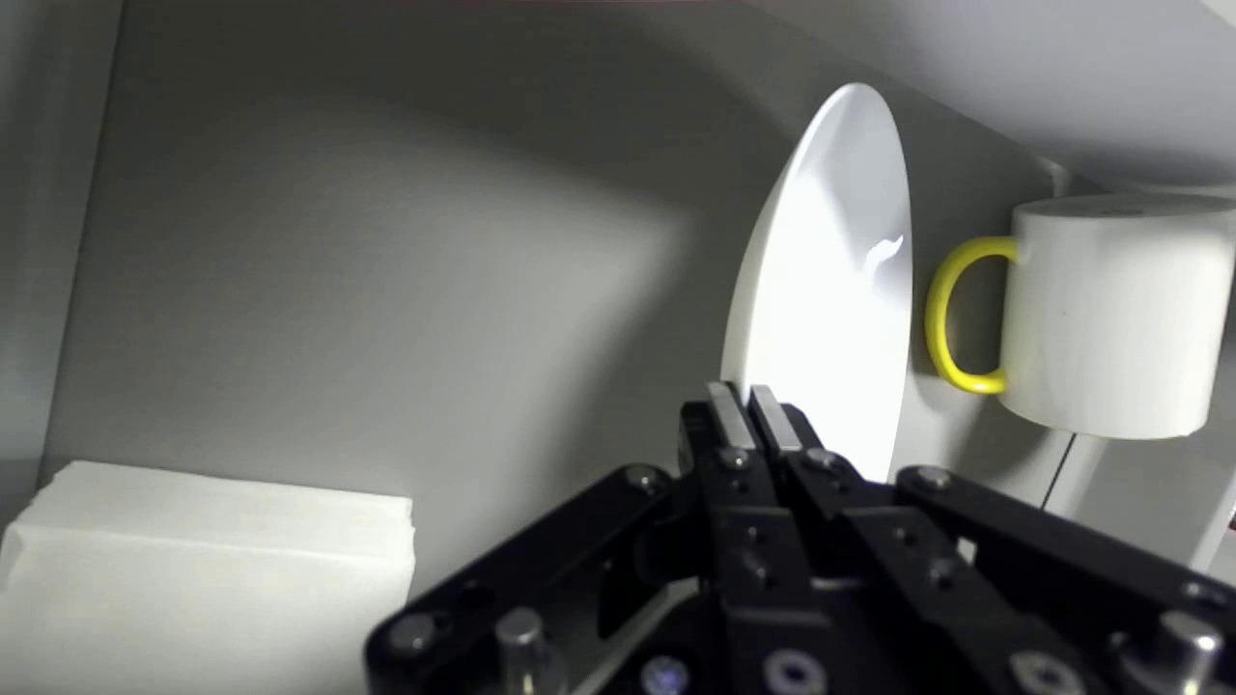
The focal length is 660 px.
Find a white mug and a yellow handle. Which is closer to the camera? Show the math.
White mug: pixel (1122, 259), depth ≈ 26.2 cm
Yellow handle: pixel (985, 247), depth ≈ 30.5 cm
Compare the depths: 26.2 < 30.5
Closer to the camera: white mug
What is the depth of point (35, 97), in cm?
18.0
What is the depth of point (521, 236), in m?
0.248
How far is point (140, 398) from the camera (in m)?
0.220
